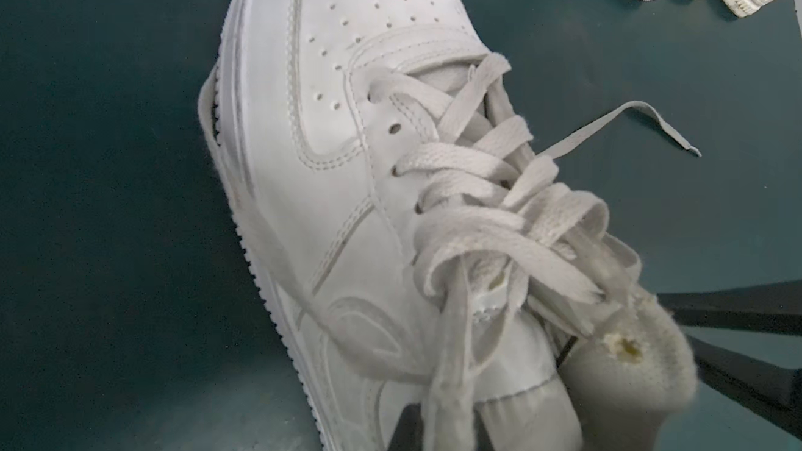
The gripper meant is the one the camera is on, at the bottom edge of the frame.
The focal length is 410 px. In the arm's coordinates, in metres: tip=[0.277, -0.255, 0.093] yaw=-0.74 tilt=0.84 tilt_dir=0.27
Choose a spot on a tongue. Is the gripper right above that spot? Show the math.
Tongue: pixel (521, 405)
Spot straight below the gripper: (341, 379)
Error right in the picture ≈ 0.010 m
Error up in the picture ≈ 0.008 m (measured in the arm's xy plane; from this camera angle, the point appears below the landing spot)
Picture right, in the arm's axes = (cos(yaw), sin(yaw)) = (cos(-0.74), sin(-0.74)) = (0.738, -0.674)
Picture up, in the arm's axes = (-sin(yaw), cos(yaw)) = (0.674, 0.738)
Move = error right × picture right + error up × picture up = 0.010 × (0.738, -0.674) + 0.008 × (0.674, 0.738) = (0.013, -0.001) m
New position = tip + move = (0.277, -0.255) + (0.013, -0.001) = (0.290, -0.256) m
Distance to move = √(0.013² + (-0.001)²) = 0.013 m
Lined up (within 0.02 m)? 0.013 < 0.02, so yes
